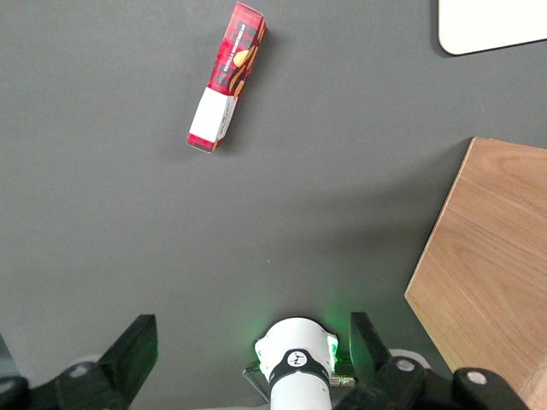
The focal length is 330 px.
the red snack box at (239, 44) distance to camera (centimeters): 46.7
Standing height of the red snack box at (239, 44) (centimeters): 9.6
